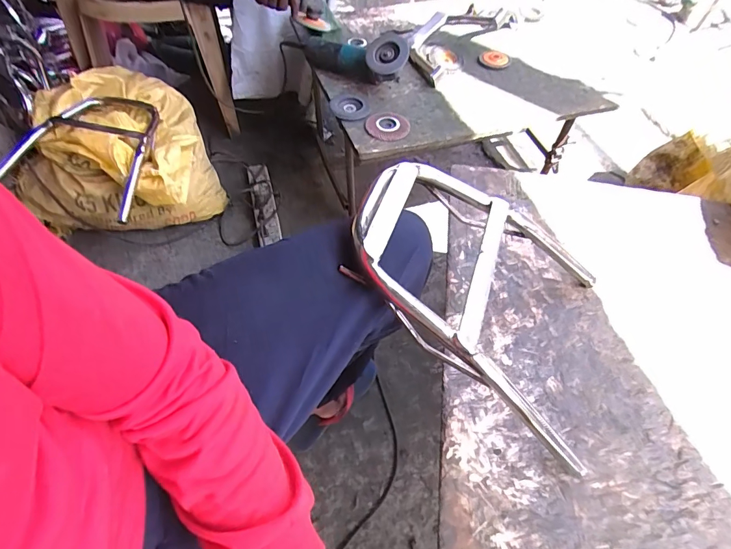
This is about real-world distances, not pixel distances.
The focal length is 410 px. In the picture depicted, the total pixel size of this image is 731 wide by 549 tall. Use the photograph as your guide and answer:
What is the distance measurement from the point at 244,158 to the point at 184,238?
1.504 ft

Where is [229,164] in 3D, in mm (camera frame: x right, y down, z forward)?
(-460, -373, 1386)

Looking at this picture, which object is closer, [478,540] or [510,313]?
[478,540]

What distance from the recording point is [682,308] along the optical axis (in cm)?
64.6

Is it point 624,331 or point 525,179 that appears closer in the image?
point 624,331

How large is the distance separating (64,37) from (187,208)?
989 mm

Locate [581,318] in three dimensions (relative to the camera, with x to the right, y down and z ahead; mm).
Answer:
(326, 66, 616)

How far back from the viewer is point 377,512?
0.826 meters

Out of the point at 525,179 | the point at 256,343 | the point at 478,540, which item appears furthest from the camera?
the point at 525,179

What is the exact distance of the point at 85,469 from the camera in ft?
0.822

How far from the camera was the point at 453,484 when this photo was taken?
1.588 feet

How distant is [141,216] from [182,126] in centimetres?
28.0

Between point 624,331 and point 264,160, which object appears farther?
point 264,160

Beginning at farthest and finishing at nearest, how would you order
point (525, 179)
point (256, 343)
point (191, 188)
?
point (191, 188) > point (525, 179) > point (256, 343)

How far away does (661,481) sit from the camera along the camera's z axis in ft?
1.622

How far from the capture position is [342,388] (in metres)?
0.718

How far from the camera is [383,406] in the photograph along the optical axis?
940 mm

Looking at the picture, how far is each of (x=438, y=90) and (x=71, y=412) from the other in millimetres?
961

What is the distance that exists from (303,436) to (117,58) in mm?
1483

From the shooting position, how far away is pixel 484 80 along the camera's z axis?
1008 millimetres

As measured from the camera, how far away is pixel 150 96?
1100 mm

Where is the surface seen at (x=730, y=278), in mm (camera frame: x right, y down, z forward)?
(599, 7, 672)

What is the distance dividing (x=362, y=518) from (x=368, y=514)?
15mm
